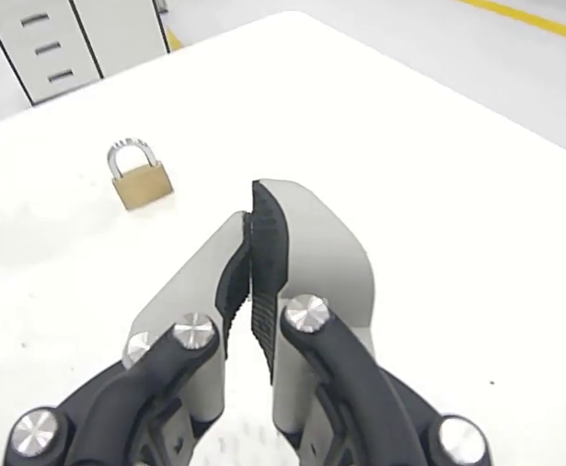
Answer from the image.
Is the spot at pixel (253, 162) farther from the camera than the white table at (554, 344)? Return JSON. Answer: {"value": true}
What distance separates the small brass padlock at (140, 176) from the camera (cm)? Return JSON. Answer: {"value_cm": 35.6}
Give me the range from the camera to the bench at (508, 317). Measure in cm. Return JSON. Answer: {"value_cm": 25.4}
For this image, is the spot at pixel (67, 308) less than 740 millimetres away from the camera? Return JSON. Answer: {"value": true}
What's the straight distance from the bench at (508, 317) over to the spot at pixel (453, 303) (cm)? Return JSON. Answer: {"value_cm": 2.8}
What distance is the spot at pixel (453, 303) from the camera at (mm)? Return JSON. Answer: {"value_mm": 264}
